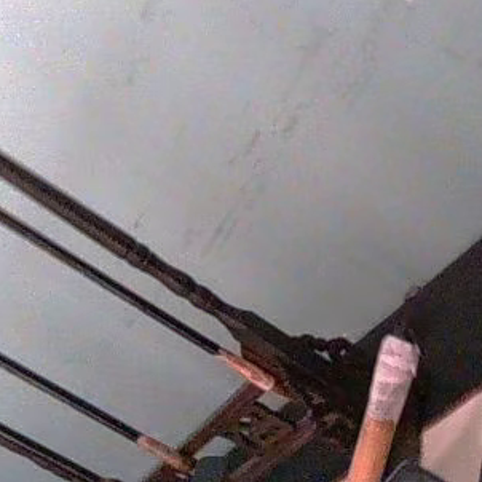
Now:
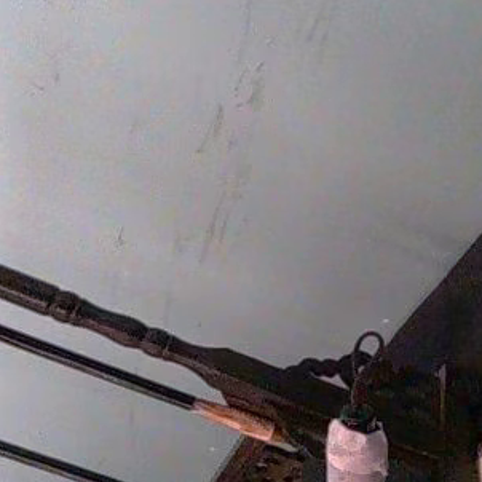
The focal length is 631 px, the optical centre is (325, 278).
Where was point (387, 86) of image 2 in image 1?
[393, 142]
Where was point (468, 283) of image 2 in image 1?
[425, 308]
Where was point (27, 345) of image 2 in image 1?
[100, 280]
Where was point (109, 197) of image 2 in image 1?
[140, 185]
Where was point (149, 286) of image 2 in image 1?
hidden
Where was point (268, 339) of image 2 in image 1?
hidden
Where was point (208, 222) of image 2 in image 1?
[219, 222]
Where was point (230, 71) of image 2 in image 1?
[275, 105]
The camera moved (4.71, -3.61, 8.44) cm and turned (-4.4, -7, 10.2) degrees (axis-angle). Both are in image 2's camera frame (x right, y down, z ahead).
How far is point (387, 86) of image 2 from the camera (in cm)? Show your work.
Match in image 1: (393, 142)
Lens distortion: small
Without the rotation = (393, 142) rotated by (4.4, 7, -10.2) degrees = (443, 70)
Parallax in x = 443 − 387 = 56 px
Pixels from centre = 443 − 325 = 118 px
Depth = (focal length × move right − pixels from centre × move ahead) / parallax = (631 × 4.71 − 118 × 8.44) / 56 = (2972.01 − 995.92) / 56 = 1976.09 / 56 = 35.3 cm
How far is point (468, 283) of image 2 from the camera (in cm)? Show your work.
Match in image 1: (425, 308)
Lens distortion: small
Without the rotation = (425, 308) rotated by (4.4, 7, -10.2) degrees = (505, 234)
Parallax in y = 234 − 283 = -49 px
Pixels from centre = 234 − 278 = -44 px
Depth = (focal length × move down − pixels from centre × move ahead) / parallax = (631 × (-3.61) − (-44) × 8.44) / (-49) = (-2277.91 − (-371.36)) / (-49) = -1906.55 / (-49) = 38.9 cm
